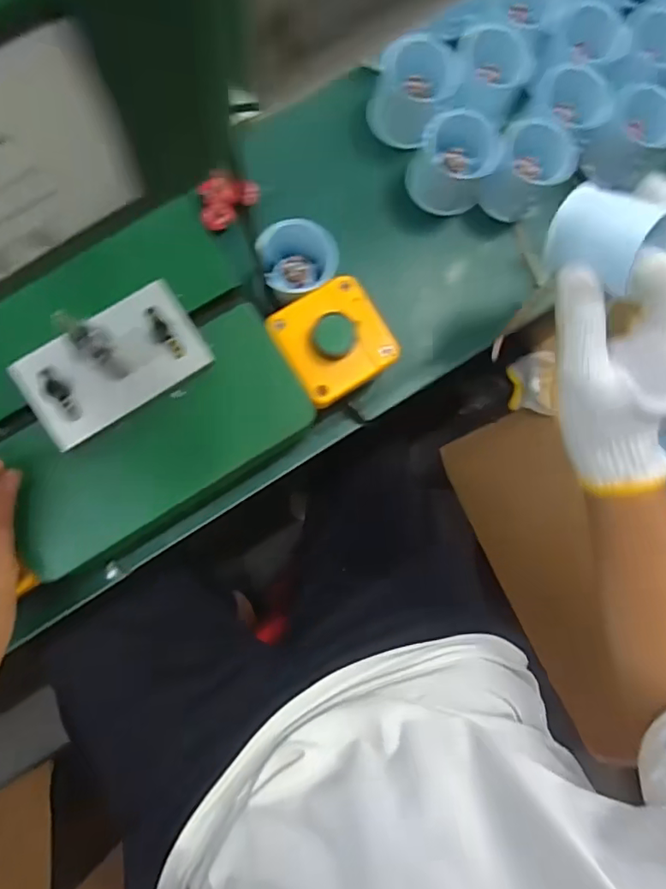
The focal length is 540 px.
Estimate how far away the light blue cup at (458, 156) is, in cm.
41.0
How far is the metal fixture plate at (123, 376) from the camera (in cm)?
31.8
